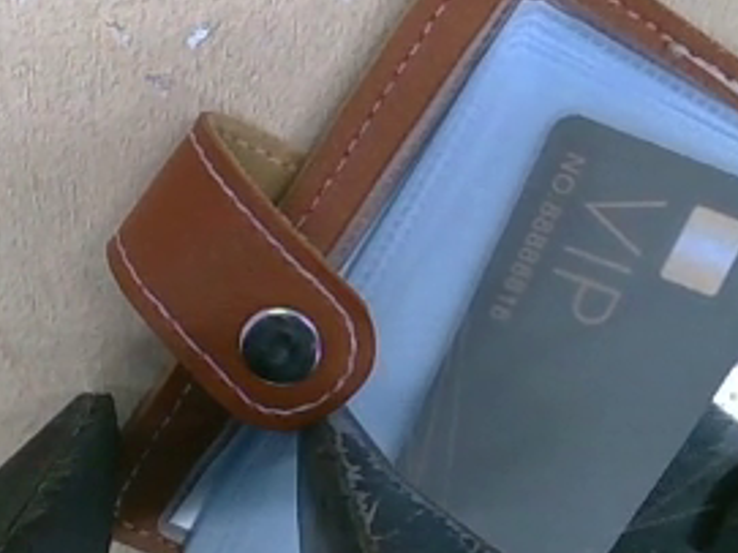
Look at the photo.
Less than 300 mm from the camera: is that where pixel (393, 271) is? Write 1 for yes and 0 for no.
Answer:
1
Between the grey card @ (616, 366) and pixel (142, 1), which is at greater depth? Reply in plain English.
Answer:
The farther one is the grey card @ (616, 366).
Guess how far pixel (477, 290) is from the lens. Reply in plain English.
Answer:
The depth is 143 mm.
